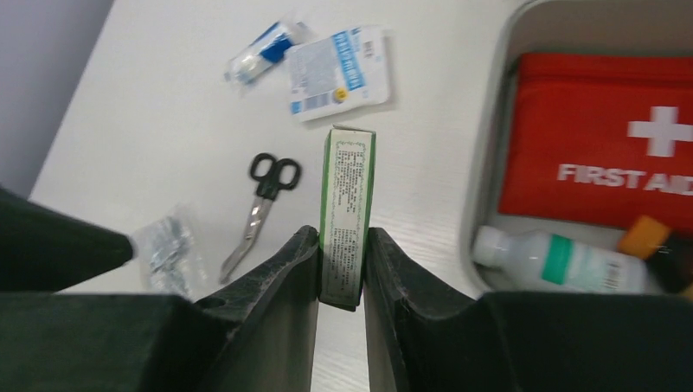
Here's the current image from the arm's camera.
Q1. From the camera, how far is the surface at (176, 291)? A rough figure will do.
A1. approx. 40 centimeters

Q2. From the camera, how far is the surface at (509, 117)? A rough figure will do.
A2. approx. 31 centimeters

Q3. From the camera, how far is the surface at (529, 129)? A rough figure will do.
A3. approx. 29 centimeters

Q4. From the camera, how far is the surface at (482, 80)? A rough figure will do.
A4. approx. 35 centimeters

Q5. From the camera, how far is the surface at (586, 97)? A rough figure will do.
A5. approx. 28 centimeters

